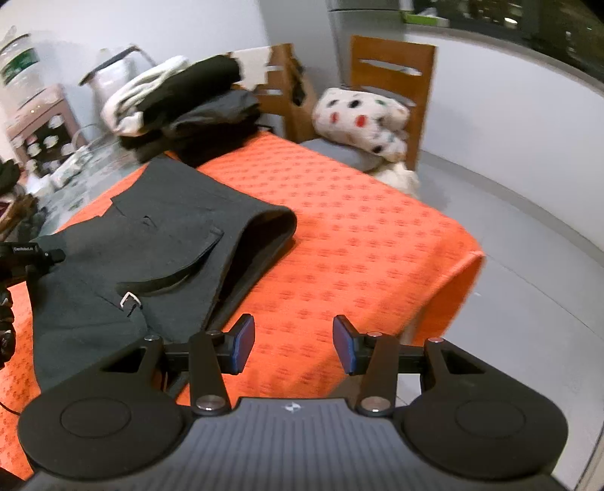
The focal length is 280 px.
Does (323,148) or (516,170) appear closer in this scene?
(323,148)

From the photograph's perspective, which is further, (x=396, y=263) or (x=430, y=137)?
(x=430, y=137)

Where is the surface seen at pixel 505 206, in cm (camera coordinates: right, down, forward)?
(111.3, -25.0, 116.6)

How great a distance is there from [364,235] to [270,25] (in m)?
1.497

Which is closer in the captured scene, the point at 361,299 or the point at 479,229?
the point at 361,299

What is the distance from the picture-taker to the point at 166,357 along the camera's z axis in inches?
3.20

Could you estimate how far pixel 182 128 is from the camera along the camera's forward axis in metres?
0.419

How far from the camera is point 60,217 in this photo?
52.6 centimetres

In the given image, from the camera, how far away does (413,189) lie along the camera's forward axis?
926mm

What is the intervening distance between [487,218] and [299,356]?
1346 mm

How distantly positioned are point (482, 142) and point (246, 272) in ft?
5.151

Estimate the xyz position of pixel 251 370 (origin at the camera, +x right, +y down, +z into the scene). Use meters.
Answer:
(-0.036, 0.096, 0.217)

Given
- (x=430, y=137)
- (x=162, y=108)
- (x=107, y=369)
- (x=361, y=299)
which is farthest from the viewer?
(x=430, y=137)

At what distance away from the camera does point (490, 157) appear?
1.226 m

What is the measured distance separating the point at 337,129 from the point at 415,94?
29.6cm

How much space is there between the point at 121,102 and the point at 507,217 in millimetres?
1619

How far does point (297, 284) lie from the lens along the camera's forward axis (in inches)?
10.53

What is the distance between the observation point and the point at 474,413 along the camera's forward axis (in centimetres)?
4.6

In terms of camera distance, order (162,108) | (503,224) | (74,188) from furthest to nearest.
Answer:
(503,224) > (74,188) > (162,108)

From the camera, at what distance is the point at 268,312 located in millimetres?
253

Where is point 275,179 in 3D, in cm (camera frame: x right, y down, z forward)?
(-2.9, -10.7, 39.8)

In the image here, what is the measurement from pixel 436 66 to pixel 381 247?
149.6cm

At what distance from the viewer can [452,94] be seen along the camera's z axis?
3.876ft
